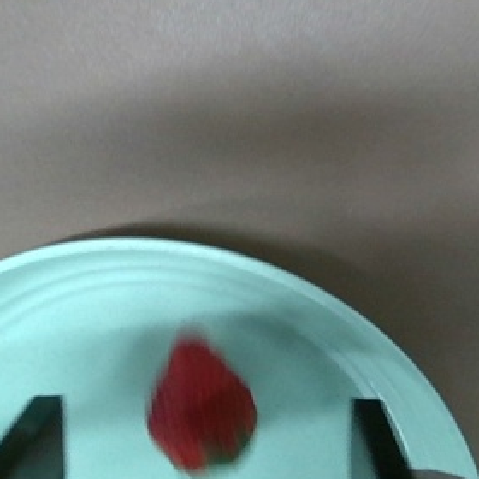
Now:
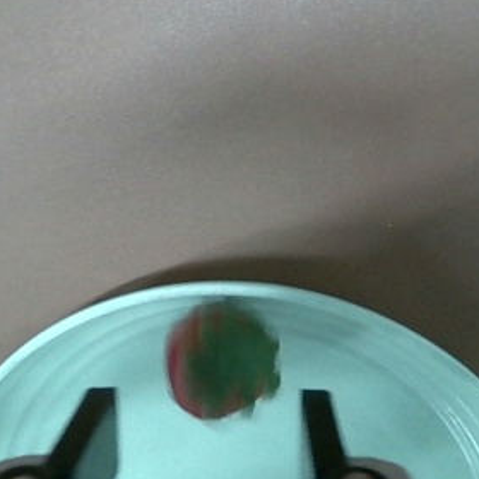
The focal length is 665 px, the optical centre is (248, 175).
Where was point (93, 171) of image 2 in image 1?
[56, 114]
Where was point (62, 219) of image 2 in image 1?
[15, 159]
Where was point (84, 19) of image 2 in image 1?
out of view
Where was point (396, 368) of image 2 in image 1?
[336, 355]
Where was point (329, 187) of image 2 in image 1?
[295, 164]
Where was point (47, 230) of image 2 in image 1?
out of view
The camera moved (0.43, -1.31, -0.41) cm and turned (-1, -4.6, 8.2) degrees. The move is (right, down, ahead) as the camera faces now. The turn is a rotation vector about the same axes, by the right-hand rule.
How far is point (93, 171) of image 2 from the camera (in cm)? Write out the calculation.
In image 1: (56, 114)
Lens distortion: small
Corrected for the turn = (56, 114) rotated by (1, 4.6, -8.2) degrees = (105, 127)
Shift in y = 127 - 171 = -44 px
Pixels from centre = 127 - 175 = -48 px
Depth = (focal length · move down - pixels from centre · move ahead) / shift = (665 · (-1.31) - (-48) · (-0.41)) / (-44) = (-871.15 - 19.68) / (-44) = -890.83 / (-44) = 20.2 cm
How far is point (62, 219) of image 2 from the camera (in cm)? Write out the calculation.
In image 1: (15, 159)
Lens distortion: small
Corrected for the turn = (15, 159) rotated by (1, 4.6, -8.2) degrees = (73, 177)
Shift in y = 177 - 219 = -42 px
Pixels from centre = 177 - 175 = 2 px
Depth = (focal length · move down - pixels from centre · move ahead) / shift = (665 · (-1.31) - 2 · (-0.41)) / (-42) = (-871.15 - (-0.82)) / (-42) = -870.33 / (-42) = 20.7 cm
